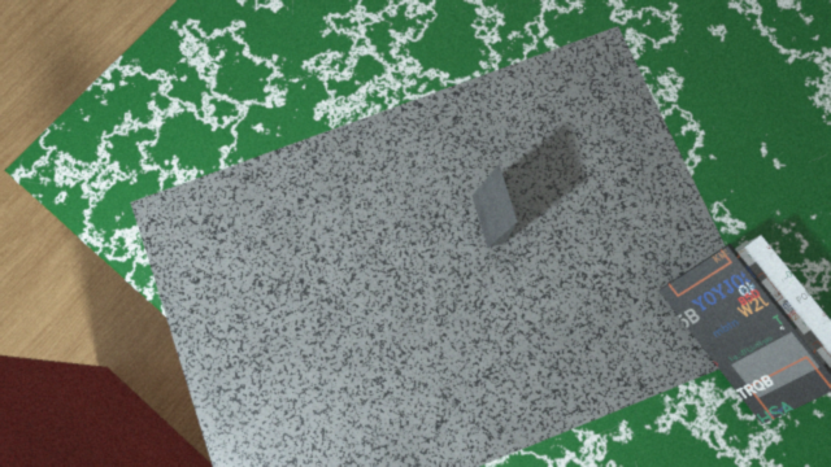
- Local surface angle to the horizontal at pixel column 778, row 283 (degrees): 0°
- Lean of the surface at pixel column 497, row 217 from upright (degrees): 11°
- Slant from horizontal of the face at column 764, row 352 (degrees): 42°
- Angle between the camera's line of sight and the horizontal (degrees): 77°
